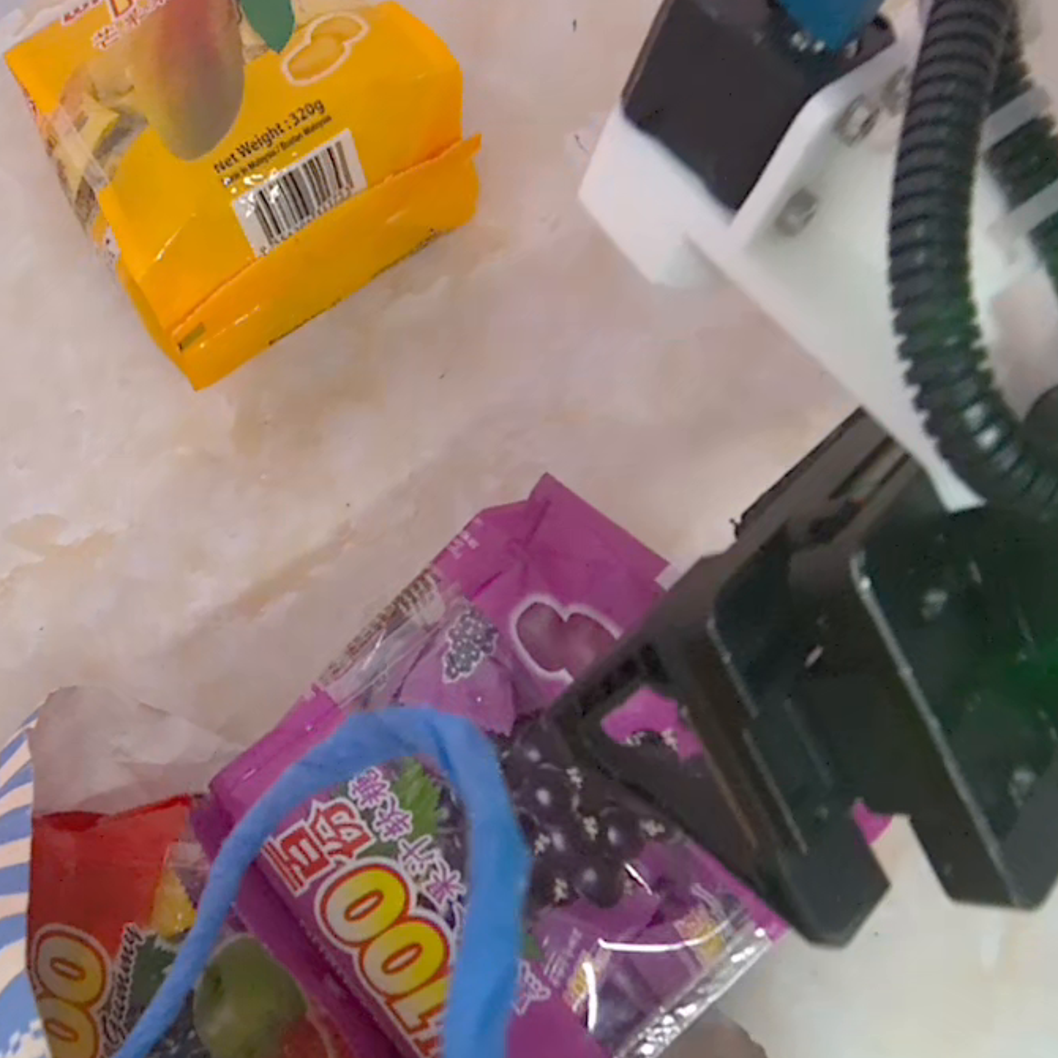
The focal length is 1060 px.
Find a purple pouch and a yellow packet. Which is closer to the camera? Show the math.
Purple pouch: pixel (643, 932), depth ≈ 27.2 cm
Yellow packet: pixel (242, 103), depth ≈ 36.2 cm
Depths: 27.2 < 36.2
Closer to the camera: purple pouch
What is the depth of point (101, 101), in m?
0.382
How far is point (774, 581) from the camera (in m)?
0.178
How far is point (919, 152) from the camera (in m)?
0.132
